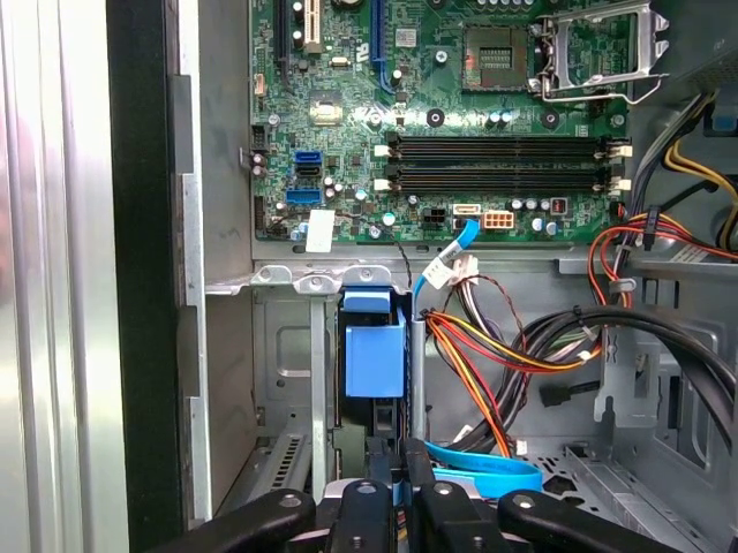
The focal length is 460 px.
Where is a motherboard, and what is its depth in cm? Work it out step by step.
Position in the image: (404, 118)
Edges: (251, 121), (626, 121)
Size in the image = 626 - 251 = 375 px
True size ~ 24.2 cm
Distance = focal length * true size / size in the image = 460 * 24.2 / 375 = 29.7 cm
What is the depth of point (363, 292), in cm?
16.1
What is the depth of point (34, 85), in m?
0.311
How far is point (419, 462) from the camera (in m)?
0.133
